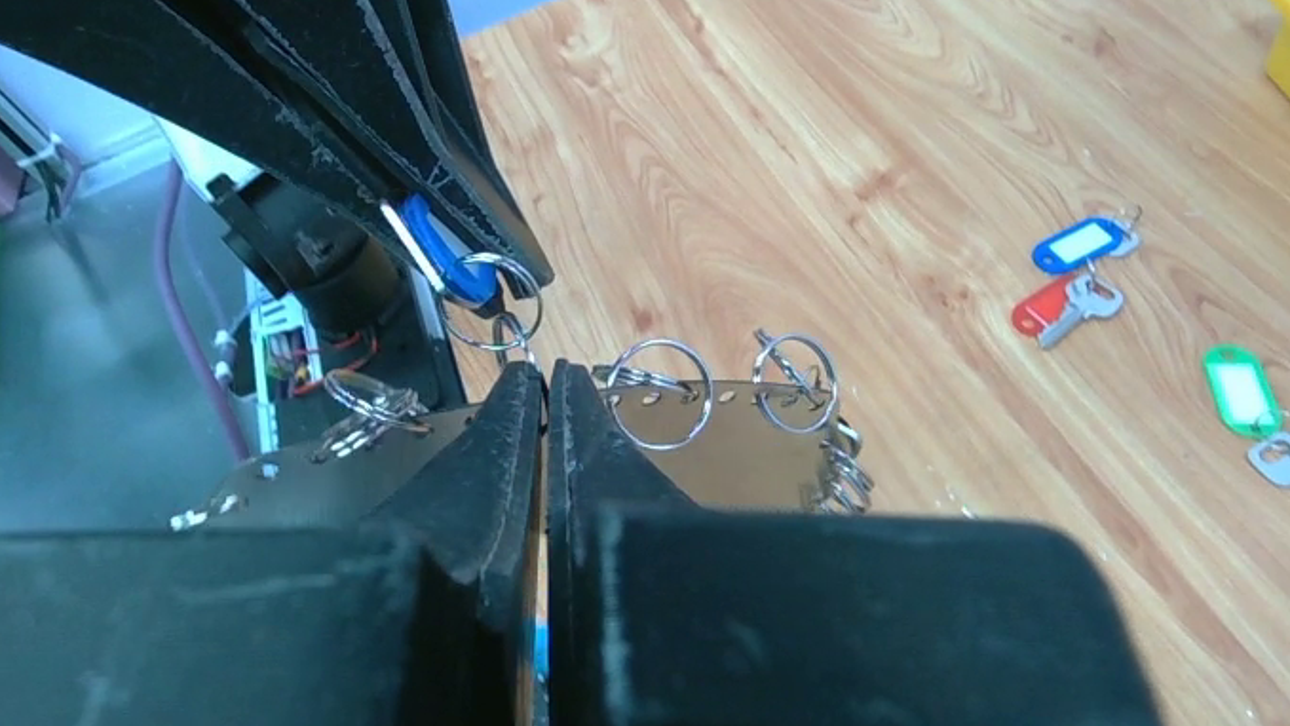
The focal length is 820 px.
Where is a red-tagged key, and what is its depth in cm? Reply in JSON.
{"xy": [1042, 308], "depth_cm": 42.7}
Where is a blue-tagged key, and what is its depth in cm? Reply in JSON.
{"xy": [1099, 234], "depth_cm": 44.1}
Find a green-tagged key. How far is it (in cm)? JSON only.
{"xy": [1243, 396], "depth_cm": 37.5}
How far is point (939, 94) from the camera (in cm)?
53.4
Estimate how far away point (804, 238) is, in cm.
49.5
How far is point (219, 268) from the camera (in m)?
0.613
